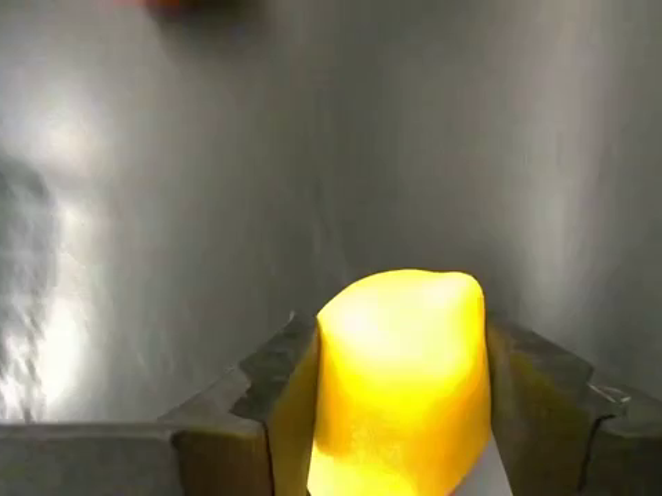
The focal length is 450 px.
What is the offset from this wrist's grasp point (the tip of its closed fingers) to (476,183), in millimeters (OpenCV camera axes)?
(43, -47, 74)

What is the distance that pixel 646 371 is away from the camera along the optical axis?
157 mm

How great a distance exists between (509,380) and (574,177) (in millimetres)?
120

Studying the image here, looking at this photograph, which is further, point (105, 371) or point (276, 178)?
point (105, 371)

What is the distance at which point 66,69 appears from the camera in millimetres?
263

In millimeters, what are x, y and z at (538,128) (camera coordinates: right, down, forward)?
(84, -48, 176)

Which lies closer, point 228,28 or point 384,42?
point 384,42

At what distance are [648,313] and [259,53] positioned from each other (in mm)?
204

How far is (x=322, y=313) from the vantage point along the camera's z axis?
0.102 m

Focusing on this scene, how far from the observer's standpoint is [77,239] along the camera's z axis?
0.251m

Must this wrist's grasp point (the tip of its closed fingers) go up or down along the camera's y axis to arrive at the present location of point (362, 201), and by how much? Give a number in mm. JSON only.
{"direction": "up", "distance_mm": 40}

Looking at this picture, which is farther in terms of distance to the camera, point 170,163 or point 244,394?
point 170,163

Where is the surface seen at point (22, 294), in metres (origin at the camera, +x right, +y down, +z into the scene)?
(-0.173, 0.026, 0.261)

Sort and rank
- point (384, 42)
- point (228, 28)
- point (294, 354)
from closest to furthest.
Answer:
point (294, 354), point (384, 42), point (228, 28)

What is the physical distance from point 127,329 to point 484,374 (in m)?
0.199

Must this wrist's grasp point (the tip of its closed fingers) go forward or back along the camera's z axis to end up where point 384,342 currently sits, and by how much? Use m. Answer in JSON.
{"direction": "back", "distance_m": 0.018}

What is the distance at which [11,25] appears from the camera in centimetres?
28.1

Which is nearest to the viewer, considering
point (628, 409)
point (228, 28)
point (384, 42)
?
point (628, 409)

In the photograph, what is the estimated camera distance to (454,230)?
18.4cm

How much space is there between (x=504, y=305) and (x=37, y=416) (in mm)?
251

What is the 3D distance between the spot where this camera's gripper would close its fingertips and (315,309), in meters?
0.096

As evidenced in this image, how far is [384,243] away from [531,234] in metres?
0.060

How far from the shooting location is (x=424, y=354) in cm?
8.8

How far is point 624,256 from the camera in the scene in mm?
162

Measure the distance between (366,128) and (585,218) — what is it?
0.098 m

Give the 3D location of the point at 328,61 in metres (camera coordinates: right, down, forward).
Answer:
(-0.001, -0.087, 0.208)

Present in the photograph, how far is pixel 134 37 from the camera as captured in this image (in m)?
0.248
